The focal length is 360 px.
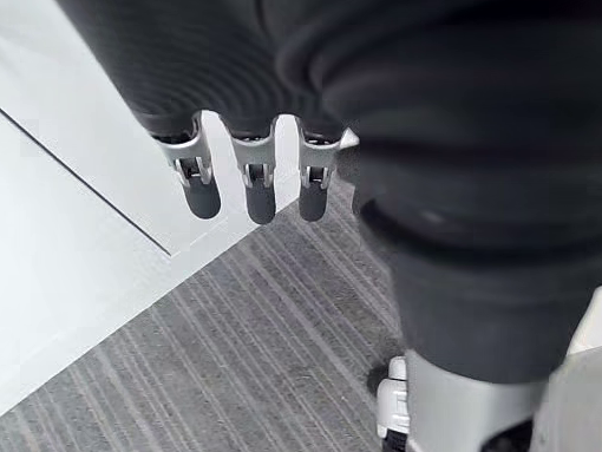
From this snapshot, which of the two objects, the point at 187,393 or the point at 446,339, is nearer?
the point at 446,339

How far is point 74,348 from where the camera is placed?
605 mm

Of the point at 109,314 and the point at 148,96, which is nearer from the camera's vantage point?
the point at 148,96

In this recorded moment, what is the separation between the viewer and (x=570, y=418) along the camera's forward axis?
120mm

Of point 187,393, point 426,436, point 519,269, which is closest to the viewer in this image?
point 519,269

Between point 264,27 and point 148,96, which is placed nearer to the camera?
point 264,27

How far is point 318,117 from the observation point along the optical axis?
0.109 m

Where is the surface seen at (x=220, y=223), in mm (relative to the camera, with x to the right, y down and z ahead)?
(-130, -3, 598)

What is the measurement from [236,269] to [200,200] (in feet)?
1.636

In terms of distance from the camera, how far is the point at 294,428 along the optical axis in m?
0.542

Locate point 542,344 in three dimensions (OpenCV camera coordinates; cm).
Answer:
(4.5, 2.2, 6.2)

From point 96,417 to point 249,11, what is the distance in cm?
70.0

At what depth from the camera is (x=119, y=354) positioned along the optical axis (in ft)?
2.029

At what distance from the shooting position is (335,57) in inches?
2.45

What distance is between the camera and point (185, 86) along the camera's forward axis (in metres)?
0.087

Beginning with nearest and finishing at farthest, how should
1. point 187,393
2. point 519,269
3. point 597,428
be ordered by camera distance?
point 519,269
point 597,428
point 187,393

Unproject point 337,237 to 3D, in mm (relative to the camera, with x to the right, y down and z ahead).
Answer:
(67, 22, 646)

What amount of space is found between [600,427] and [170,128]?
0.171 meters

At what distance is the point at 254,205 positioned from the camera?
18.2 centimetres

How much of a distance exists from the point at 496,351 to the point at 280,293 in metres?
0.570

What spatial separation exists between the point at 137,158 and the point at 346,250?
1.188 feet

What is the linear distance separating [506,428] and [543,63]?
69 millimetres

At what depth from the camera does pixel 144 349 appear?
2.027ft
